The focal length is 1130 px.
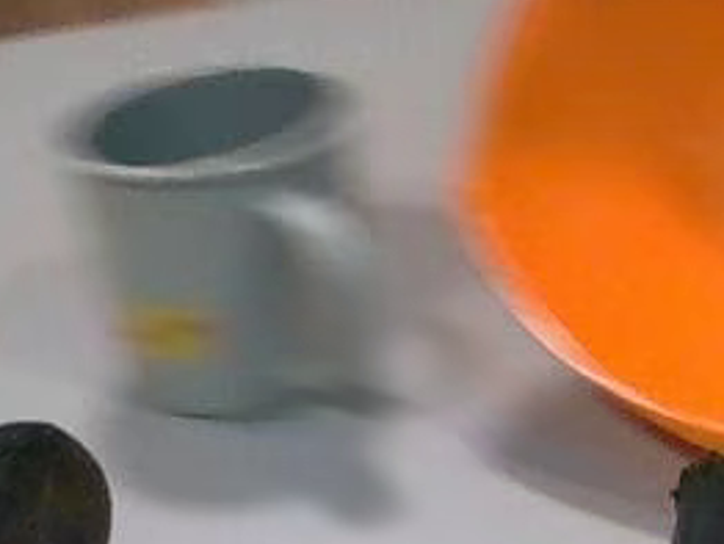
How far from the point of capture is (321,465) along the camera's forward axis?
0.286m

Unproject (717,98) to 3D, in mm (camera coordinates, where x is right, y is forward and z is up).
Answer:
(100, 333, 48)

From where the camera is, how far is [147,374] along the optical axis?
1.012ft

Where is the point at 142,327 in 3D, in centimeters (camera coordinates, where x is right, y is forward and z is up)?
(-5.9, 30.2, -1.5)

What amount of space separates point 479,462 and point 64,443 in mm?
203

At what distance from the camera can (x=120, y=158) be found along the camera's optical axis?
13.16 inches

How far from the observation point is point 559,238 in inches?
11.80

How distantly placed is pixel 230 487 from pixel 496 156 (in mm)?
110

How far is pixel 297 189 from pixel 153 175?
3.6 cm

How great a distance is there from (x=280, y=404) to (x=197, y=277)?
44mm

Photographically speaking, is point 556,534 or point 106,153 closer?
point 556,534

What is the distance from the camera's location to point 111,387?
12.80 inches

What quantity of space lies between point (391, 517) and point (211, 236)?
82mm

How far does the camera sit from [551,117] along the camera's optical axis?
1.037 ft

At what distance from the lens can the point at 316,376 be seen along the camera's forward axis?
30.9 centimetres

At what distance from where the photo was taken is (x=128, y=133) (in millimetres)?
337

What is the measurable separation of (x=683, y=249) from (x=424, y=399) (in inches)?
3.26

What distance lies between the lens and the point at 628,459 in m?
0.274

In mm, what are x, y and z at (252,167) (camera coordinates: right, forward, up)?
(-26, 275, 25)
